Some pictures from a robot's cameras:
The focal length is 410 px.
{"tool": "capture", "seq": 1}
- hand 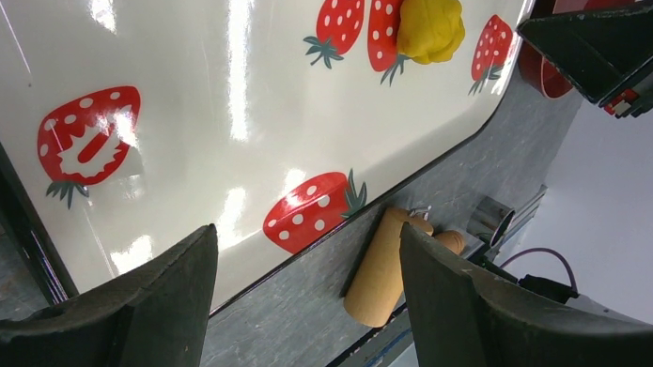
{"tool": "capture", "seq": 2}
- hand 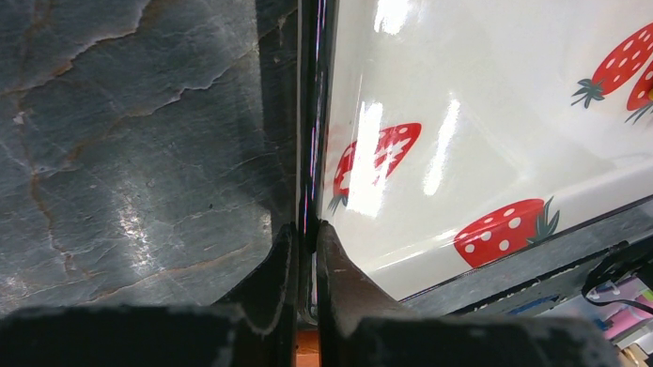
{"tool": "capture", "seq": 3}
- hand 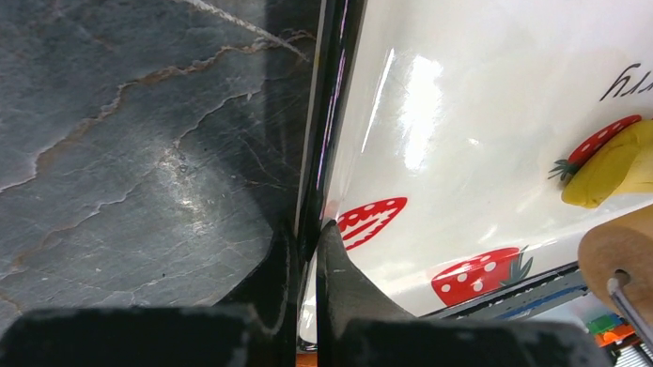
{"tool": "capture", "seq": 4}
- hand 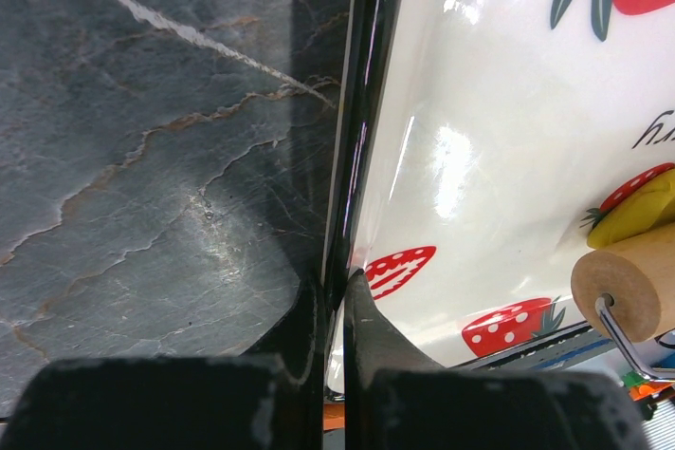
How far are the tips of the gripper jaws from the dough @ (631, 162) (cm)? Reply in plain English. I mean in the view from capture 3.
The gap is 14.5cm.
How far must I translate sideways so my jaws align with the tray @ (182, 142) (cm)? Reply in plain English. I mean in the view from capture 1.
Should be 5.1cm left.
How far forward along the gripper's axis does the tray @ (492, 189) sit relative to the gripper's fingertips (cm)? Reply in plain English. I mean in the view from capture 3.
3.1cm in the pointing direction.
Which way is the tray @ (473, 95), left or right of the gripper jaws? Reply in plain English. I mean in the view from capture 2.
Looks like right.
